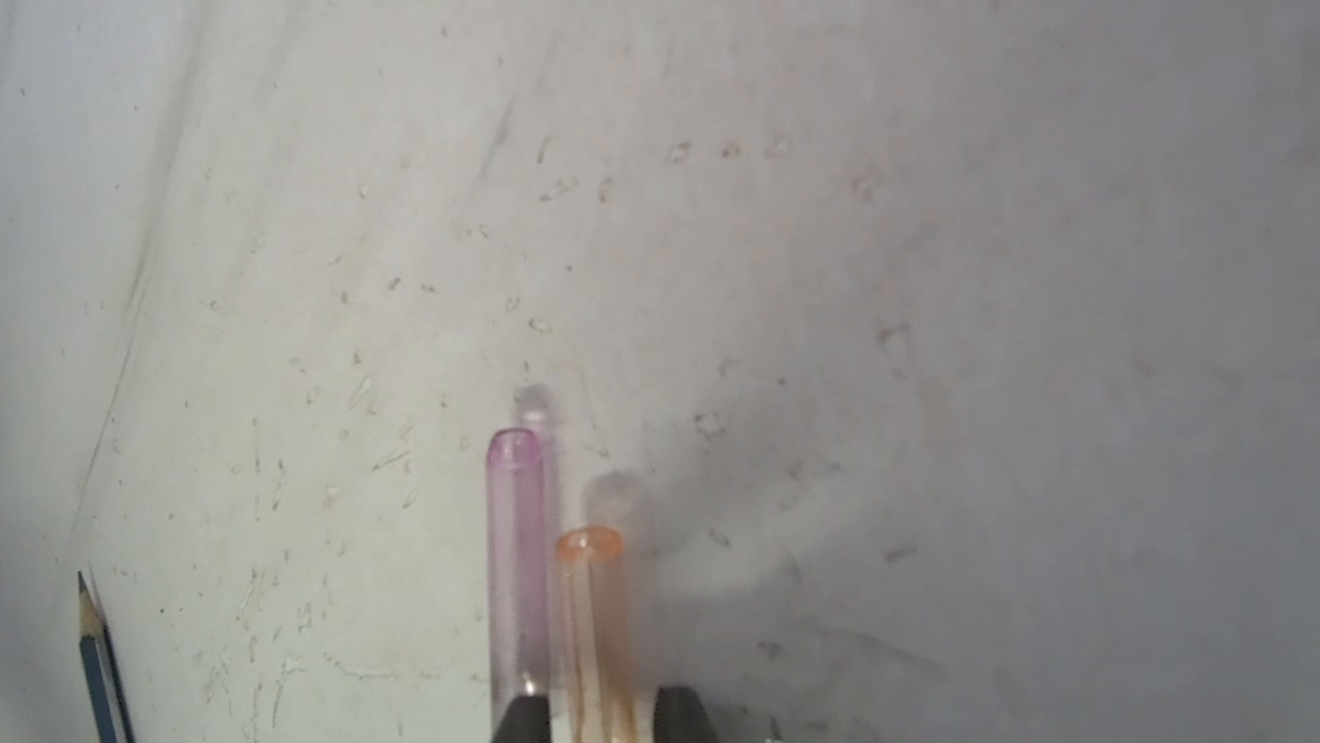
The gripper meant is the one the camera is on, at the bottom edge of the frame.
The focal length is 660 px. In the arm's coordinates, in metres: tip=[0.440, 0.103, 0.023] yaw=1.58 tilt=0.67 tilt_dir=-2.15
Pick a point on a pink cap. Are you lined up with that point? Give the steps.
Pink cap: at (519, 554)
Going straight down, the gripper lands at: (615, 714)
Gap right in the picture ~ -0.018 m
Gap up in the picture ~ 0.019 m
Picture right, in the arm's axes = (cos(yaw), sin(yaw)) = (cos(1.58), sin(1.58)) = (-0.009, 1.000)
Picture up, in the arm's axes = (-sin(yaw), cos(yaw)) = (-1.000, -0.009)
Move = gap right * picture right + gap up * picture up = -0.018 * (-0.009, 1.000) + 0.019 * (-1.000, -0.009) = (-0.019, -0.018) m
New position = tip + move = (0.440, 0.103) + (-0.019, -0.018) = (0.421, 0.085) m
Length of the move = sqrt((-0.019)**2 + (-0.018)**2) = 0.026 m
Lined up (within 0.02 m)? 0.026 >= 0.02, so no
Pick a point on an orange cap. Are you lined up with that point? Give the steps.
Orange cap: at (594, 615)
Going straight down, the gripper lands at: (615, 714)
Gap right in the picture ~ -0.004 m
Gap up in the picture ~ 0.013 m
Picture right, in the arm's axes = (cos(yaw), sin(yaw)) = (cos(1.58), sin(1.58)) = (-0.009, 1.000)
Picture up, in the arm's axes = (-sin(yaw), cos(yaw)) = (-1.000, -0.009)
Move = gap right * picture right + gap up * picture up = -0.004 * (-0.009, 1.000) + 0.013 * (-1.000, -0.009) = (-0.013, -0.004) m
New position = tip + move = (0.440, 0.103) + (-0.013, -0.004) = (0.427, 0.099) m
Length of the move = sqrt((-0.013)**2 + (-0.004)**2) = 0.014 m
Lined up (within 0.02 m)? 0.014 < 0.02, so yes
